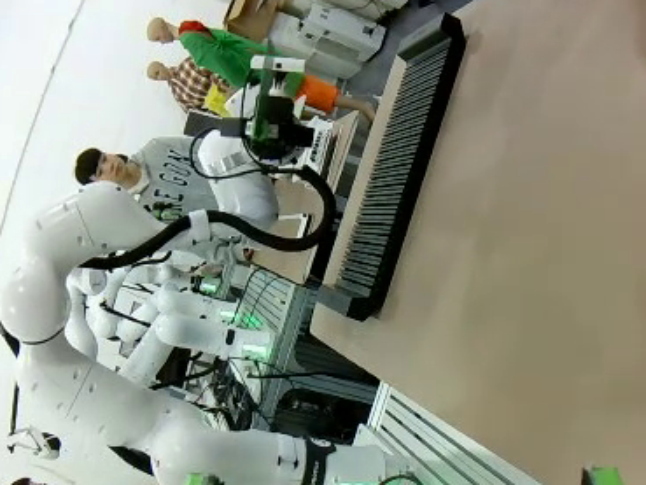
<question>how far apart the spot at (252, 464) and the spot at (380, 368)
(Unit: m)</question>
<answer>I get 0.291 m.</answer>
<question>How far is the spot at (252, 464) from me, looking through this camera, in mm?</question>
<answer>About 956 mm from the camera.</answer>
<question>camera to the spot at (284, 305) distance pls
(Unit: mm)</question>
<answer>2154 mm or so.</answer>
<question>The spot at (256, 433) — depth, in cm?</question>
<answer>Maybe 100.2 cm.</answer>
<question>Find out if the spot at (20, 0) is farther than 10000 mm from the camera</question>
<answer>nope</answer>
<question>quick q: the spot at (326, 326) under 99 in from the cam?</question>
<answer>yep</answer>
